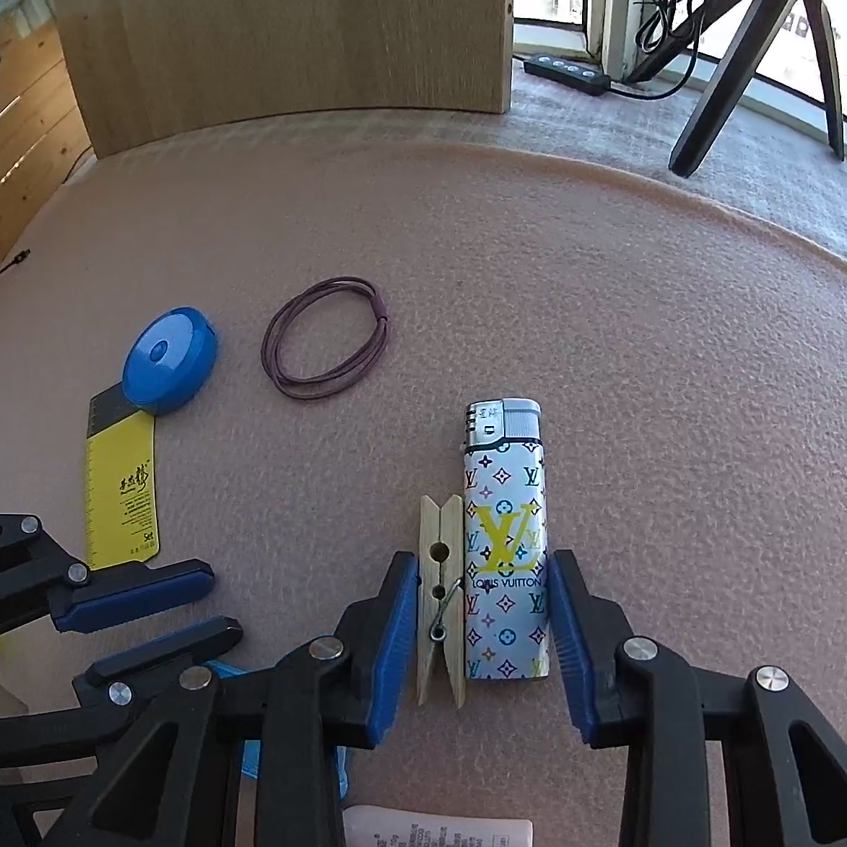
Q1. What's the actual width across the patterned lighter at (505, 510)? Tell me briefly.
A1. Looks like 2.2cm.

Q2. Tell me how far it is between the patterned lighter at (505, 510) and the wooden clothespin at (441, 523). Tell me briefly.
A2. Roughly 2.0cm.

